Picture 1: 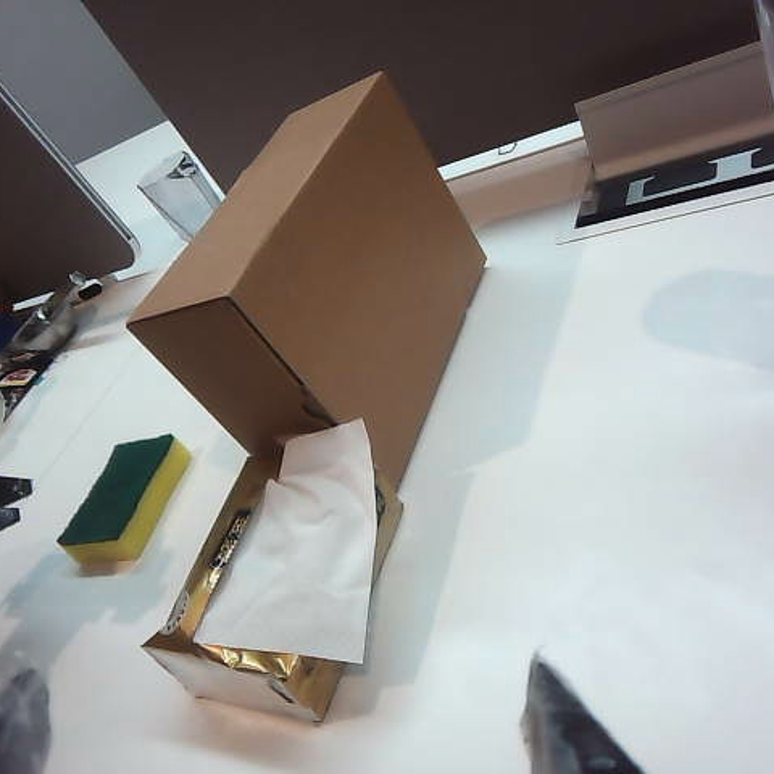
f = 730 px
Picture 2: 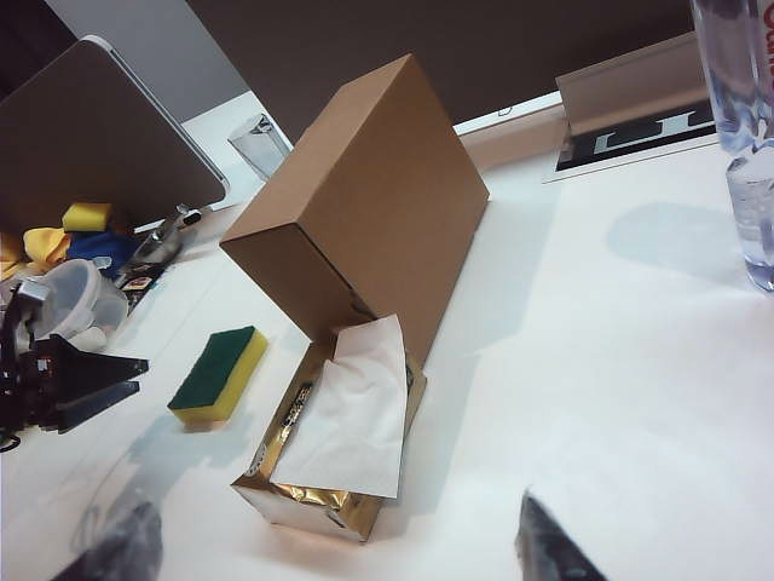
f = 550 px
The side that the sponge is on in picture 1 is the left.
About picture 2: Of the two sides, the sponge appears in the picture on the left.
